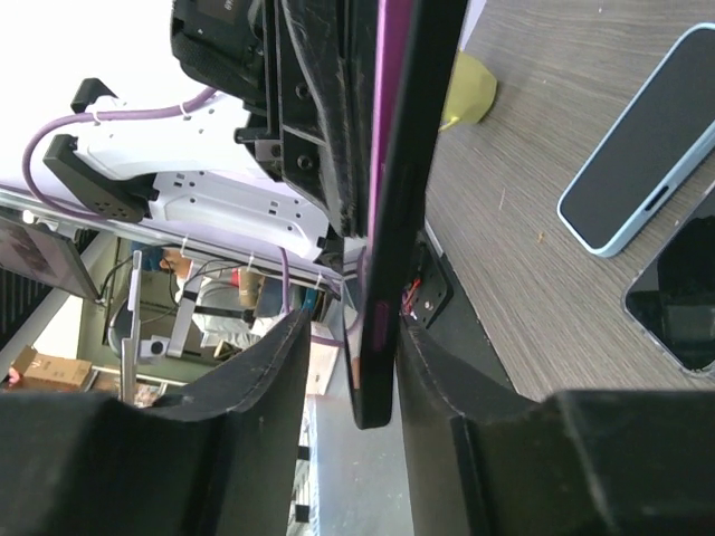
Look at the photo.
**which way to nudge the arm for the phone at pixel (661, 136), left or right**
right

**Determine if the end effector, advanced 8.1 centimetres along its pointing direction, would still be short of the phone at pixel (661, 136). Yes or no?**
Yes.

